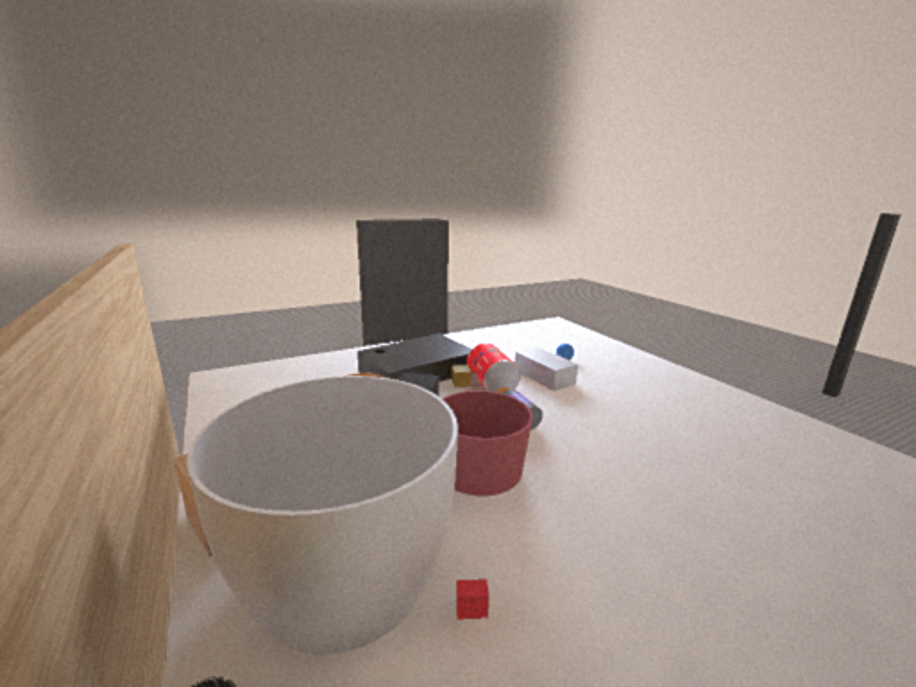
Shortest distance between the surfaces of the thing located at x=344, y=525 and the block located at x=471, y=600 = 0.9 in
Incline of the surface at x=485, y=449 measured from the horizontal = 86 deg
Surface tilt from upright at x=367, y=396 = 1 deg
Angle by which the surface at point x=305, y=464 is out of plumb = 10 deg
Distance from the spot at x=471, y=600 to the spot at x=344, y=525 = 6.8 in
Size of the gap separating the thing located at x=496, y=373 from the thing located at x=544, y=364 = 1.5 in
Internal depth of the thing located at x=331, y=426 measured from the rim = 6.6 in
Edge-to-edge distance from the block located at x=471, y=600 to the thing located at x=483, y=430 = 5.8 in
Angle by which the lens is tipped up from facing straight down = 70 deg
